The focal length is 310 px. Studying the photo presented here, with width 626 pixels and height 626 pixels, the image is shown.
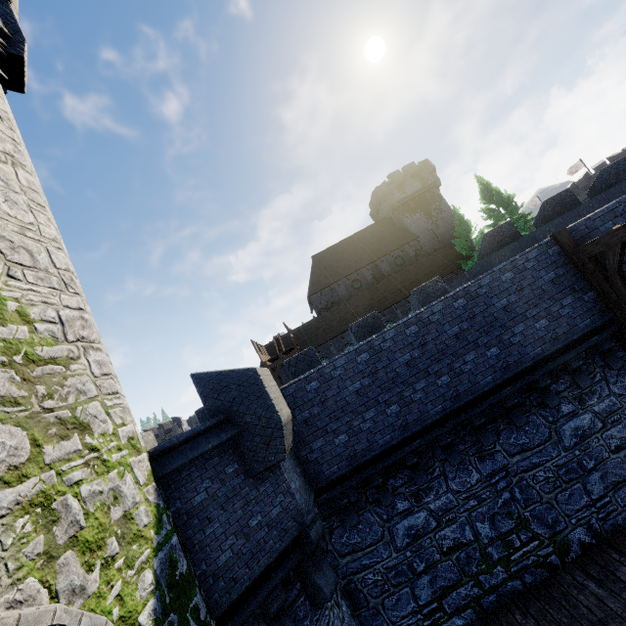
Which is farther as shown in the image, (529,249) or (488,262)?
(488,262)

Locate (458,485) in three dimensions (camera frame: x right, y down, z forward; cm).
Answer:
(372, 442, 801)

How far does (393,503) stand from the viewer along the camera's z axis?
26.2 ft

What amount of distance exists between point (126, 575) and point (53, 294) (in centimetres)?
380

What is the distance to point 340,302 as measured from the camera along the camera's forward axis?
37.5 m

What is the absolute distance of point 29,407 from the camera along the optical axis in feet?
11.1

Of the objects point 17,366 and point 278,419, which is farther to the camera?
point 278,419

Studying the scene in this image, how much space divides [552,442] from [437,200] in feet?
122

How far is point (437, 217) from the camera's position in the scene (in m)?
39.1

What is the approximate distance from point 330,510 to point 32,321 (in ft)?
24.8

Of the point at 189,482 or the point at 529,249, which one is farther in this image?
the point at 529,249

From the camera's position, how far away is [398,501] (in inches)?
315

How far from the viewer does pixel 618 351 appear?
846 centimetres

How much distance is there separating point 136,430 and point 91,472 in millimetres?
1281

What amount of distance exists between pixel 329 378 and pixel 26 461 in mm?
6075

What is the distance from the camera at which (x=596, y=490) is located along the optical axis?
7840mm

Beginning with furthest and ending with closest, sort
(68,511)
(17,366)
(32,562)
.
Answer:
1. (17,366)
2. (68,511)
3. (32,562)

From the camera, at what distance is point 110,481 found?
3.85m

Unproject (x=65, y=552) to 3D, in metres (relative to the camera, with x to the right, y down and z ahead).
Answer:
(-2.34, 2.26, 2.96)

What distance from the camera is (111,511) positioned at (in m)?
3.67

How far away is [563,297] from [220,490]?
30.9ft

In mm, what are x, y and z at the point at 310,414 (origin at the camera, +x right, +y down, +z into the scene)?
(-63, 2603, 8047)

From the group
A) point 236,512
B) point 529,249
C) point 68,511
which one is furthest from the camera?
point 529,249
